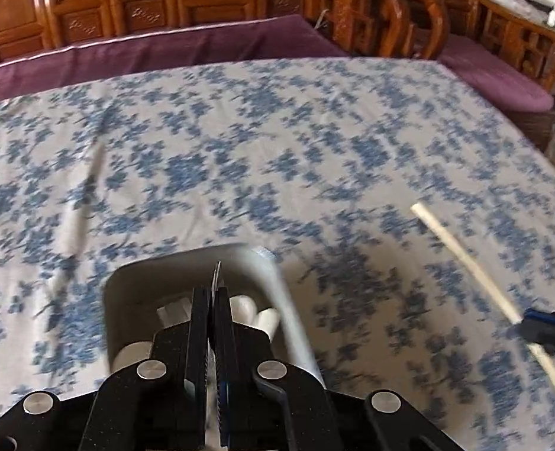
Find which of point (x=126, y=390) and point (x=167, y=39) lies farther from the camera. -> Point (x=167, y=39) lies farther out.
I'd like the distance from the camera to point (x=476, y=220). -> 38 cm.
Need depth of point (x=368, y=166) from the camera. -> Maybe 42 cm.
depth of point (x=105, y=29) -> Depth: 97 cm.
